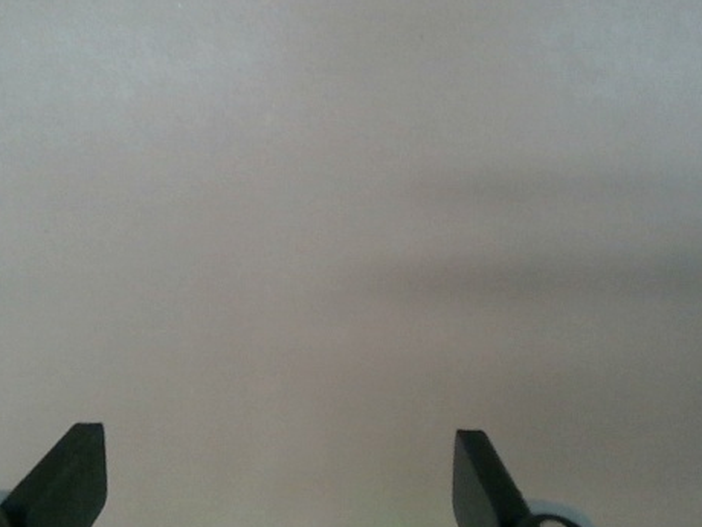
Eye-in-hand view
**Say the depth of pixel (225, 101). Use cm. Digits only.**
58.1

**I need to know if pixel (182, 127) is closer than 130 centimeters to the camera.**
yes

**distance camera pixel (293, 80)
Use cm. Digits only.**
57.9

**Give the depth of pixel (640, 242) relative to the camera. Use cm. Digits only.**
63.8

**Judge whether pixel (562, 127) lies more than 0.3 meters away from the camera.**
yes

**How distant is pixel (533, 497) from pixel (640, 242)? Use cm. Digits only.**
31.8

